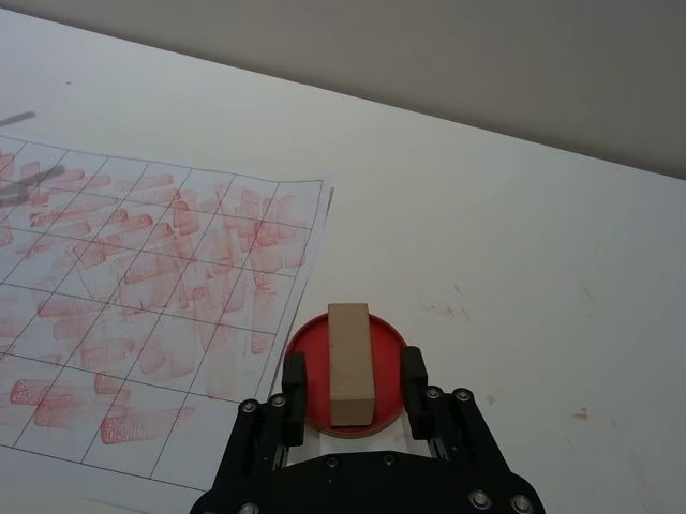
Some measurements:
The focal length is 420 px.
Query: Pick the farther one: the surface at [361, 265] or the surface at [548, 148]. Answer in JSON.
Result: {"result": "surface at [548, 148]"}
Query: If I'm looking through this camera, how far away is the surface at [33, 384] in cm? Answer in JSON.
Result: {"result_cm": 19.0}
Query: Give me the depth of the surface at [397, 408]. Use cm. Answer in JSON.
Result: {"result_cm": 17.8}
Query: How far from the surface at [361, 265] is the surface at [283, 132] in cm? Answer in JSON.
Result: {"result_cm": 12.3}
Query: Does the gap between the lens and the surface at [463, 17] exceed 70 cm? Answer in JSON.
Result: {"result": false}
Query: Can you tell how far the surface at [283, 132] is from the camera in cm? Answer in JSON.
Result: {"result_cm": 30.0}
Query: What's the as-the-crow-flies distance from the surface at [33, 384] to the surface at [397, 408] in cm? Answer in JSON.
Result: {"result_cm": 16.4}
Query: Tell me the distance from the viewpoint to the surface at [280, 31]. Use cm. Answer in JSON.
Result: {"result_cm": 33.3}
